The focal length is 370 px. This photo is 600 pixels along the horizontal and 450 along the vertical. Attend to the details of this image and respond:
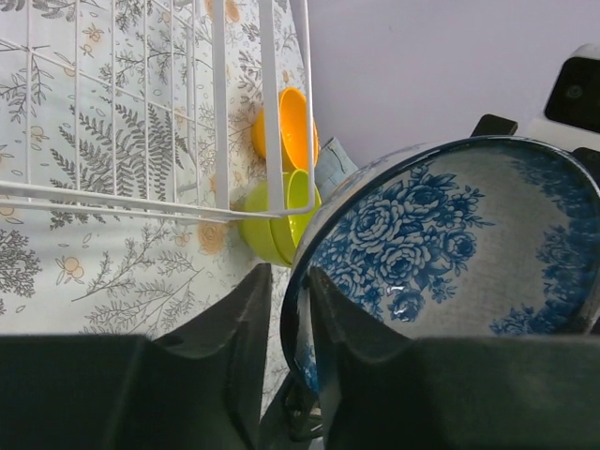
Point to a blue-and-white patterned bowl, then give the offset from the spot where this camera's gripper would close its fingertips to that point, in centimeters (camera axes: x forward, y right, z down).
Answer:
(450, 244), offset (1.9, 7.4, -1.1)

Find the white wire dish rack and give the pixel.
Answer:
(188,112)

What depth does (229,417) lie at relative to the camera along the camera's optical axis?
6.2cm

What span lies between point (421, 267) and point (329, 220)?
7.6 cm

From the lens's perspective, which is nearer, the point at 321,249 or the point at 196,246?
the point at 321,249

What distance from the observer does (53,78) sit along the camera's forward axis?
25.2 centimetres

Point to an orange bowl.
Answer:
[286, 131]

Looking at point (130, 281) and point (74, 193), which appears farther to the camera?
point (130, 281)

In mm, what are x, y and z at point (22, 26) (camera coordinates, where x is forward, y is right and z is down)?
(236, -176, -131)

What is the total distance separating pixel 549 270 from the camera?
150mm

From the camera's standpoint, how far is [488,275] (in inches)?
6.55

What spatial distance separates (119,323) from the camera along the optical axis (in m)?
0.281

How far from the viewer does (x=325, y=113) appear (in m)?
0.701

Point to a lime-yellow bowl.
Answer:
(277, 220)

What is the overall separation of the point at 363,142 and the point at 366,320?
64.3cm

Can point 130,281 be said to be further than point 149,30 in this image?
No

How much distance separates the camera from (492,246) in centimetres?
16.3

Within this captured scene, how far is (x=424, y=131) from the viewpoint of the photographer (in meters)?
0.648

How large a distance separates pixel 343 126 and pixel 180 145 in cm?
41.3

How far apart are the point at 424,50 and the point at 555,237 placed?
0.562 m

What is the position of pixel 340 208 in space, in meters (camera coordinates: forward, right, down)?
(0.117, 0.015, -0.006)
